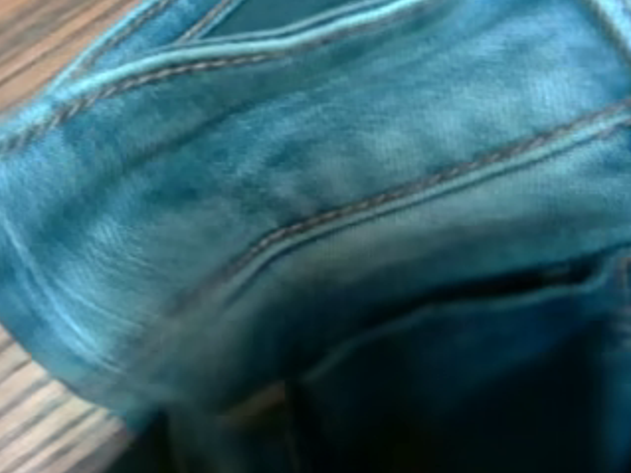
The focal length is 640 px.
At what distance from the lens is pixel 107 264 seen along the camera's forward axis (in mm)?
103

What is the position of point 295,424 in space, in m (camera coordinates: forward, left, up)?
(0.102, 0.003, -0.029)

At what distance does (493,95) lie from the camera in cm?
10.8

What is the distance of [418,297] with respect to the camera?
106mm

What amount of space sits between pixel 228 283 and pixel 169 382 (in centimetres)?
1.8

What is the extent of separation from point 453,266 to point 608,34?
4.7 cm

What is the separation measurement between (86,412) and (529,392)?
7.0cm

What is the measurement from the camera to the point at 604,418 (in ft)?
0.340

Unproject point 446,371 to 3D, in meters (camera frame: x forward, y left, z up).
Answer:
(0.104, -0.020, -0.021)

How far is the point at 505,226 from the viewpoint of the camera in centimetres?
10.7

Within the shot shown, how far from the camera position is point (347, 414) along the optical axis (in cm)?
10.3

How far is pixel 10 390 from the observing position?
101mm

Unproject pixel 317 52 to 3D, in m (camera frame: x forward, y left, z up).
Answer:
(0.107, 0.000, 0.031)

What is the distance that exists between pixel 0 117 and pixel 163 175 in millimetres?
30

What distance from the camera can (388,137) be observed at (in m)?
0.107

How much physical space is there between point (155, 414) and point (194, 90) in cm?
5.3

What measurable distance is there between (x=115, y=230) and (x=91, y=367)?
22 millimetres

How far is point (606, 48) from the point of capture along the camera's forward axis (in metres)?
0.109
